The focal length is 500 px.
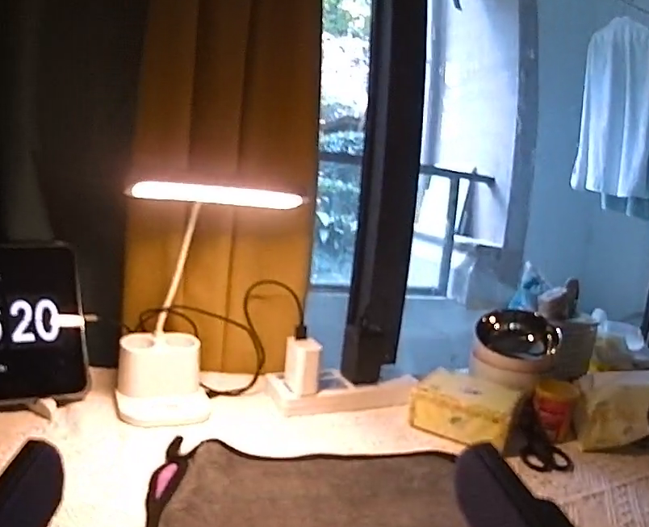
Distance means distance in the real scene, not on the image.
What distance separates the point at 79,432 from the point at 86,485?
0.310 feet

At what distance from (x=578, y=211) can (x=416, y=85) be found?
199.9cm

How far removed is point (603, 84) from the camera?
69.42 inches

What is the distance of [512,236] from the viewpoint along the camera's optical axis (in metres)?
2.400

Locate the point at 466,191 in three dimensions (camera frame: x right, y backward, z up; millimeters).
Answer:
(767, -2581, 392)

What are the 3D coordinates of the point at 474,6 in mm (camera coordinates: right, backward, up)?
(829, -2296, 1366)

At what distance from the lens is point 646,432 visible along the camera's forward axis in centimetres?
46.3

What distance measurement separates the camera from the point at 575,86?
6.843 feet

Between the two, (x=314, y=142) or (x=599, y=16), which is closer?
(x=314, y=142)

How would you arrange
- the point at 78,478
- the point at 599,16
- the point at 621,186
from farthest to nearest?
the point at 599,16, the point at 621,186, the point at 78,478

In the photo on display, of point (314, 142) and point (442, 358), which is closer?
point (314, 142)

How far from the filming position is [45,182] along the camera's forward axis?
1.619ft

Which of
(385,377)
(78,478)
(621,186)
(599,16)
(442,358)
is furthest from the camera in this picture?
(599,16)

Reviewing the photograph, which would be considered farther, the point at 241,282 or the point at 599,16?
the point at 599,16

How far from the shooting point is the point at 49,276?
500mm

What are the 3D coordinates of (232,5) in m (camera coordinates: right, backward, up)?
(-0.093, -0.500, 0.295)

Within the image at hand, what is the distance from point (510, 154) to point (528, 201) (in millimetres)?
252

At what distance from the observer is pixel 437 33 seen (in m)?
2.504

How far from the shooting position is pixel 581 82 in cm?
204.7

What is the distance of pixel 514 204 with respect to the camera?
7.779 ft

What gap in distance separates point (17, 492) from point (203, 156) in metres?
0.499

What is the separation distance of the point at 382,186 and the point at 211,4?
36.5 centimetres

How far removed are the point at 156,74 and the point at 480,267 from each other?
2.131 meters
